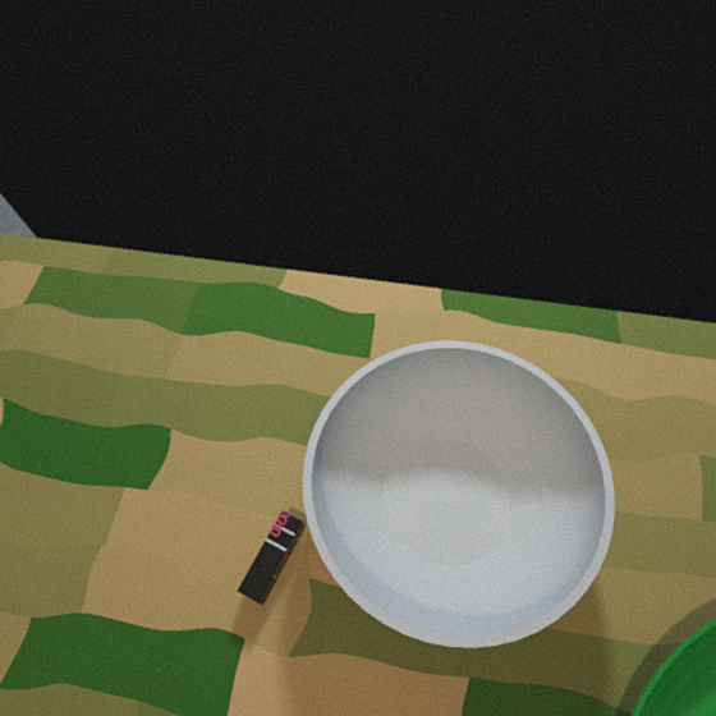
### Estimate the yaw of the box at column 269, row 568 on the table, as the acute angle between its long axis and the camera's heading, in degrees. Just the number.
31

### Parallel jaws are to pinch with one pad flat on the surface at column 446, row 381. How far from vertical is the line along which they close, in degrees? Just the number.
53

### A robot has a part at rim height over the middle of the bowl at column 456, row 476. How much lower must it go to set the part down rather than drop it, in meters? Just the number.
0.053

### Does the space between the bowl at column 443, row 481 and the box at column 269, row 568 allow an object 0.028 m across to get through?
no

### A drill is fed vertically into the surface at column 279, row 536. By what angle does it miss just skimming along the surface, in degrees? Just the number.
90

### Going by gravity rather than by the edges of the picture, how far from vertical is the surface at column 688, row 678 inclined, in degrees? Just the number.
66

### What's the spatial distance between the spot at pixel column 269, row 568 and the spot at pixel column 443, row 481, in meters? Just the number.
0.118

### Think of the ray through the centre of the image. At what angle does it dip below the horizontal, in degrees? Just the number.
63

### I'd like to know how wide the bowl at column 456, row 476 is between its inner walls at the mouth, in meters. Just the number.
0.158

